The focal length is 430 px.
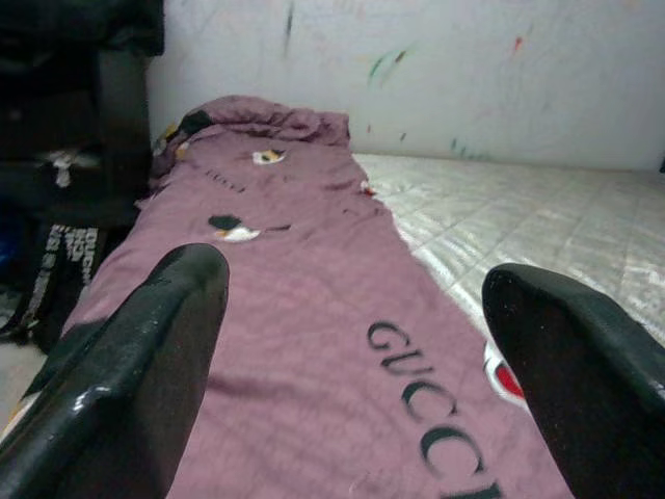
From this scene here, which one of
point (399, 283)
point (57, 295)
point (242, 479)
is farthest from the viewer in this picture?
point (57, 295)

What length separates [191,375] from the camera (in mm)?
77

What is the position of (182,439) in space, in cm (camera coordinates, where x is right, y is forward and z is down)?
(-2.7, 7.5, 3.4)

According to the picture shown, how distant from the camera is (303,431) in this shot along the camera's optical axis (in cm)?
30.3

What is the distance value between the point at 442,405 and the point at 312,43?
1.208 meters

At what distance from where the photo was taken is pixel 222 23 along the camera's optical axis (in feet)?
3.975

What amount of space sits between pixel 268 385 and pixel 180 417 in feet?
0.934

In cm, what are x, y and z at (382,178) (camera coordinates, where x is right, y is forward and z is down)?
(12.7, 112.4, -18.5)

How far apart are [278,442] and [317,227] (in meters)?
0.440

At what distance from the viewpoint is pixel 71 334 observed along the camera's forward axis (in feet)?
1.367

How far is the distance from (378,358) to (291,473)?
0.485ft

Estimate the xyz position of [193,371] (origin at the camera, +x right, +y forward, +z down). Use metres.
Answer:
(-0.026, 0.079, 0.023)

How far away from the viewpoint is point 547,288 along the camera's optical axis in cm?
8.1

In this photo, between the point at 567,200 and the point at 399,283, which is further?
the point at 567,200

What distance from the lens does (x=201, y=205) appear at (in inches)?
29.52

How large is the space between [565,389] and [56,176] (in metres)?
1.115

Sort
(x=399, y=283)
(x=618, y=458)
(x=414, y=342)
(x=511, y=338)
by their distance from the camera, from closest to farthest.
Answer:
(x=618, y=458), (x=511, y=338), (x=414, y=342), (x=399, y=283)

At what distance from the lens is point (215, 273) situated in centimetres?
9.2

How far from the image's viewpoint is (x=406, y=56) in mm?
1338

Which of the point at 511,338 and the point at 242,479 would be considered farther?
the point at 242,479

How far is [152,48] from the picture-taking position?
95.0cm

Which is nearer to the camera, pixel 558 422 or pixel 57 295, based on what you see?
pixel 558 422

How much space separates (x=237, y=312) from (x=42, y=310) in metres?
0.734
